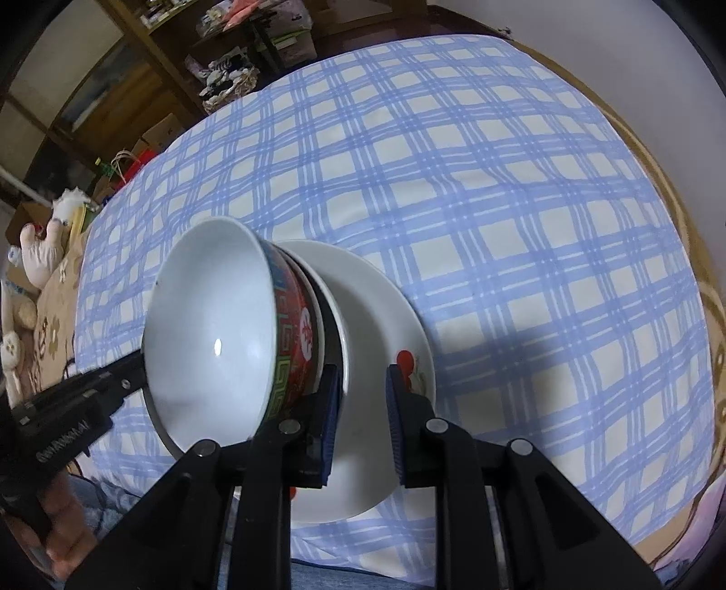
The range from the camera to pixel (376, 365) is fifteen centimetres.
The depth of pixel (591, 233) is sixteen centimetres.
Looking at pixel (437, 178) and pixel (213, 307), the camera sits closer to pixel (213, 307).
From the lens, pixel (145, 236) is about twenty-nine centimetres away.
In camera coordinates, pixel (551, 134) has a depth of nineteen centimetres.
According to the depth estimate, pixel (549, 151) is nineteen centimetres from the camera.
